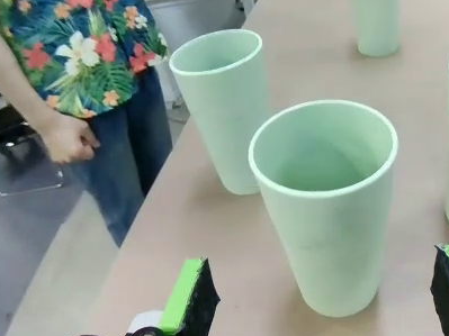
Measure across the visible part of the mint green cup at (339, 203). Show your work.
Physical size ≈ 7.5 cm
Endpoints: (275, 228), (392, 184)
Size in the image = √((392 − 275)² + (228 − 184)²) = 125 px
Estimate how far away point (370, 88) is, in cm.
57.3
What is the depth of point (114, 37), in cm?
76.1
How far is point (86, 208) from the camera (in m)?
1.842
